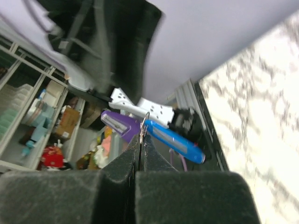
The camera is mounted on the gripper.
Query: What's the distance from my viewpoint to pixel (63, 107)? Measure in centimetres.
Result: 241 cm
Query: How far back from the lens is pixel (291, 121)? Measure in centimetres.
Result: 46 cm
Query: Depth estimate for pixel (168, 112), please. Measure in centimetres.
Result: 56 cm
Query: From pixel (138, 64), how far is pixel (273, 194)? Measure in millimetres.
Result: 438 mm
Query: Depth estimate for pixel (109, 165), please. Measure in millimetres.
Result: 84 mm
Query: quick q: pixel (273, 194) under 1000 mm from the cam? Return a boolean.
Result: True
